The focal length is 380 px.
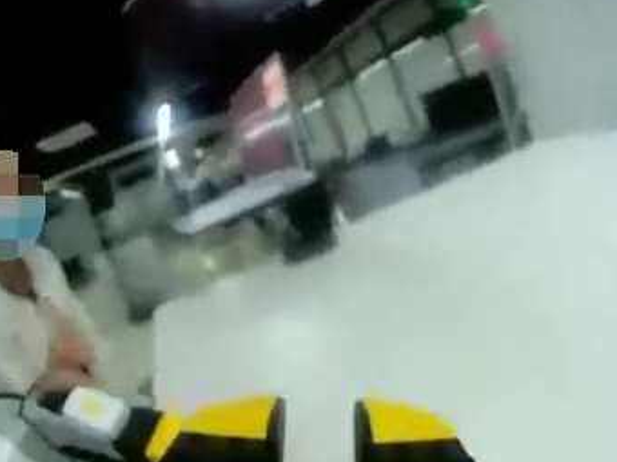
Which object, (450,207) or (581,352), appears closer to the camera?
(581,352)

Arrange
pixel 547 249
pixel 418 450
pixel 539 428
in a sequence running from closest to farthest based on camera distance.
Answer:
pixel 418 450, pixel 539 428, pixel 547 249

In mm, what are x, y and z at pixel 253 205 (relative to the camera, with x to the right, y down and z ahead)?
(-95, -43, 657)

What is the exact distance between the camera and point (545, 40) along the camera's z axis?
7.726ft

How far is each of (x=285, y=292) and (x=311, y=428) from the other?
0.309m

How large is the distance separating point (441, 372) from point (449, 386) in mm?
20

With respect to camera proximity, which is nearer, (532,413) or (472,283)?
(532,413)

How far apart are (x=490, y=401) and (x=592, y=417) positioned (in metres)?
0.068

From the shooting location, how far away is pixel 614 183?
0.449 m

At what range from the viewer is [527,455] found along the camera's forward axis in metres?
0.149

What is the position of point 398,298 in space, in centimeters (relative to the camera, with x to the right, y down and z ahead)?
(9.7, 7.3, 40.3)

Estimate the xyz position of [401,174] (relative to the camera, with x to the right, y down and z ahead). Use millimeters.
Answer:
(611, -365, 2451)

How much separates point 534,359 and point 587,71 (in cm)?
306.2

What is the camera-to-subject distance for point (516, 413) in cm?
18.1

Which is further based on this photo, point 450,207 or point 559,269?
point 450,207

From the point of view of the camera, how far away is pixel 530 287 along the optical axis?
12.20 inches

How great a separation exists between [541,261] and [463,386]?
0.196 meters

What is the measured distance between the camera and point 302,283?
1.841 feet

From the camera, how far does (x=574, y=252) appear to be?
32.9cm

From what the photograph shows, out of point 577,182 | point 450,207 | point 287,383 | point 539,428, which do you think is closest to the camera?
point 539,428

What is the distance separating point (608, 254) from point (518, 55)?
122.29 inches

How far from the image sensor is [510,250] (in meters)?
0.402

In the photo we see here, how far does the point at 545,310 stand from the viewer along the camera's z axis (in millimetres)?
265
